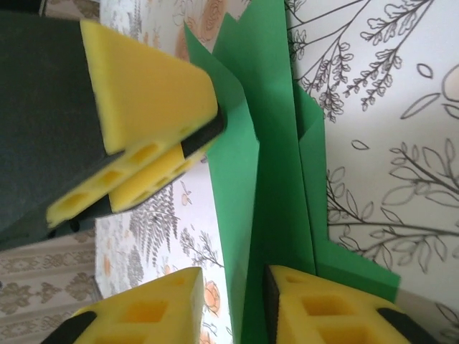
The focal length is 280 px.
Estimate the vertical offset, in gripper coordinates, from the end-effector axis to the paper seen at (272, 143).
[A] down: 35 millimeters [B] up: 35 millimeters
B

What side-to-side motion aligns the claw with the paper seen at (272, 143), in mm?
Right: 15 millimeters.

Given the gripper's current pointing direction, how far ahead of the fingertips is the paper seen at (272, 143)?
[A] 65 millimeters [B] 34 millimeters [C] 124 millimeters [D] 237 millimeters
B

